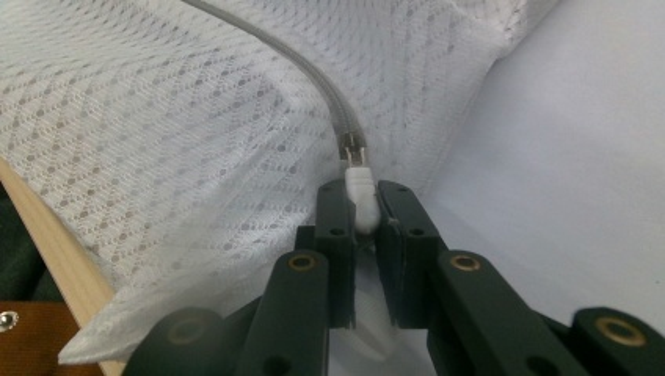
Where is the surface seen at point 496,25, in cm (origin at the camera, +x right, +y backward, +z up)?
(7.8, -16.0, 7.7)

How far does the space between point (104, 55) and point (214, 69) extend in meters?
0.051

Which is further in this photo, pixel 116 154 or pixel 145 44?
pixel 145 44

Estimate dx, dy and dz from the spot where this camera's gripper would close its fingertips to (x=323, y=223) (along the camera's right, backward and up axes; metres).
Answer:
(-0.011, 0.030, 0.000)

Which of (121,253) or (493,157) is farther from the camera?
(493,157)

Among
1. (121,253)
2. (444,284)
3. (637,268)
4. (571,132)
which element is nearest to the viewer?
(444,284)

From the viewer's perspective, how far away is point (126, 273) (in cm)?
9.5

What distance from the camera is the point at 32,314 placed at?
0.193 meters

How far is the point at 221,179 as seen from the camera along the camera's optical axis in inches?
4.12

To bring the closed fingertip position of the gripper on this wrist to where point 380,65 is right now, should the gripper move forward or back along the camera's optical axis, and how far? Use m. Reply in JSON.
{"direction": "forward", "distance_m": 0.029}

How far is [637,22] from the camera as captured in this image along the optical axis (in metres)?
0.164

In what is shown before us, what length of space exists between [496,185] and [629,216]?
0.161 ft

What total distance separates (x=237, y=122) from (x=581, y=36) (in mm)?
168

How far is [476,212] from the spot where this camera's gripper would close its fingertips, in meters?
0.053

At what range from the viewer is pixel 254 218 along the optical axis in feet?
0.329

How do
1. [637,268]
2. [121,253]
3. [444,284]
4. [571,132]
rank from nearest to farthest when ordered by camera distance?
[444,284]
[121,253]
[637,268]
[571,132]

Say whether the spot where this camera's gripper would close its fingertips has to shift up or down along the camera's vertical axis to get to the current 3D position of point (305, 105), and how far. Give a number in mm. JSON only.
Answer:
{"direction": "up", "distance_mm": 36}

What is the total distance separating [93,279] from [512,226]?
0.160m

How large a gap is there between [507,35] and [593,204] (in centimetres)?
8.6

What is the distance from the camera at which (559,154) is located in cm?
14.0

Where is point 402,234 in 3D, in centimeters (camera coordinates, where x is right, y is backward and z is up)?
(1.6, -7.8, -1.0)

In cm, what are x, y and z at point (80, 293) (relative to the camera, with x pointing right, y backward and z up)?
(-9.3, -12.6, -3.9)

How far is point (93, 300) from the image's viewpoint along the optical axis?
0.124 metres

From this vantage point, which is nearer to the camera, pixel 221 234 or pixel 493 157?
pixel 221 234

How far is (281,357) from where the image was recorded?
4.9 centimetres

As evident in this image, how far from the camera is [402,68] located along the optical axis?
143mm

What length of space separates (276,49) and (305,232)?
82 millimetres
